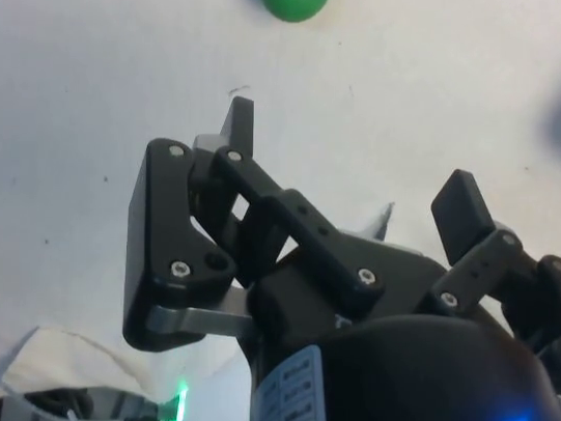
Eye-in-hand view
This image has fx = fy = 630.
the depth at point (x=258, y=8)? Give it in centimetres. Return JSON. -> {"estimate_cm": 40.9}
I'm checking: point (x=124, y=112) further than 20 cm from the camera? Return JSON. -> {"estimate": true}
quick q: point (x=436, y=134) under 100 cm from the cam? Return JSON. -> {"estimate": true}
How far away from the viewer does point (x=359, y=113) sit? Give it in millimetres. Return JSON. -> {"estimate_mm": 455}
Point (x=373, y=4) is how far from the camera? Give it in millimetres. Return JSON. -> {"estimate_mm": 408}
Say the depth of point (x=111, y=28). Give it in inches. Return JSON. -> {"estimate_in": 16.4}
